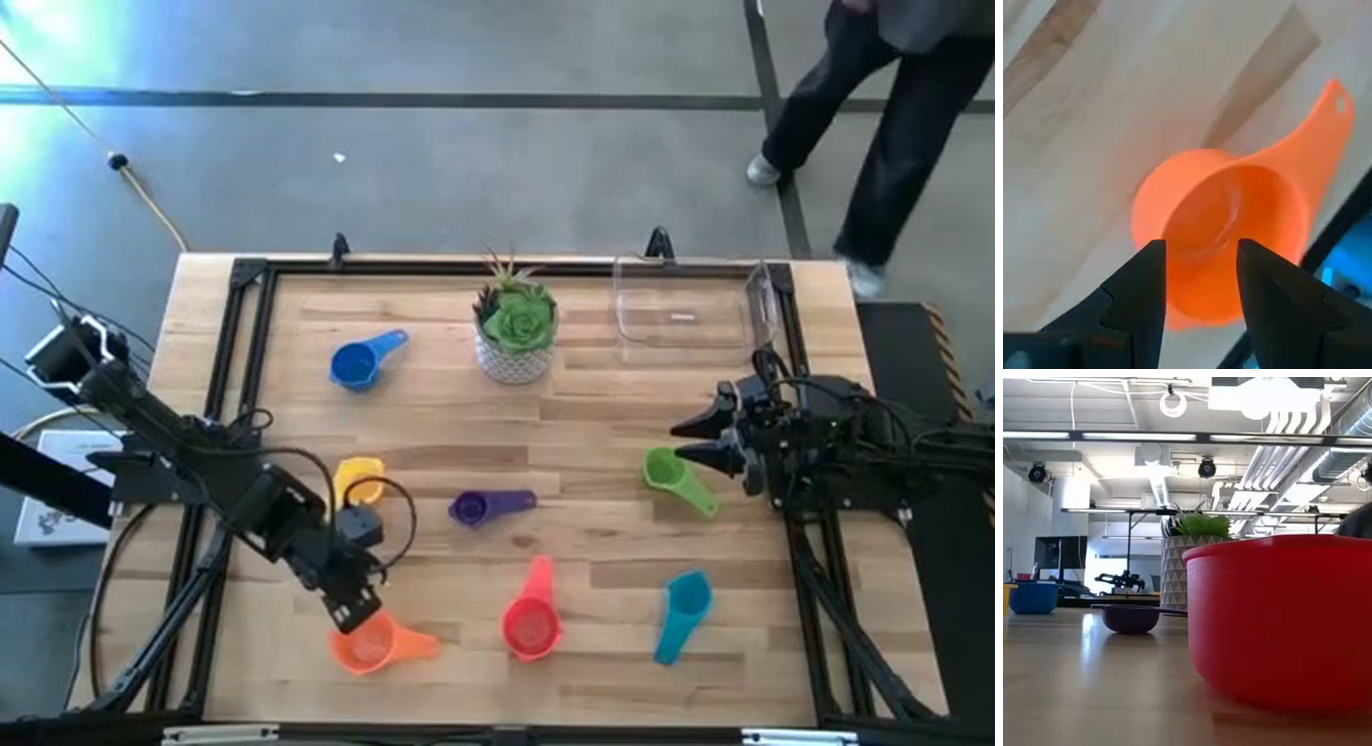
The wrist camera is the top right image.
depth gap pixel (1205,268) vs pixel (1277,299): 13.8 centimetres
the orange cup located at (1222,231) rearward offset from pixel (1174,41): 3.1 centimetres
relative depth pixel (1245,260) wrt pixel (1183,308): -8.6 centimetres
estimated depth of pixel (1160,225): 16.4 centimetres
